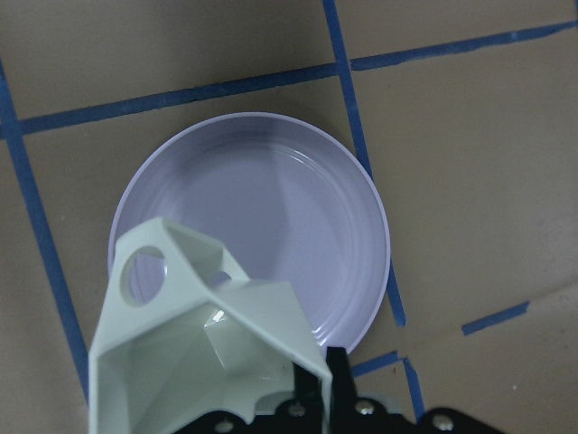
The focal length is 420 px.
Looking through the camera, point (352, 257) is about 32.0 centimeters away.
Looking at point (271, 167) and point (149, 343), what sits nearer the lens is point (149, 343).
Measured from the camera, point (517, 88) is 35.2 centimeters away.
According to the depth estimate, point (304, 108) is 31.4 centimeters from the camera.
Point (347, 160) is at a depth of 29.9 centimeters.
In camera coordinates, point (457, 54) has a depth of 33.9 centimeters.
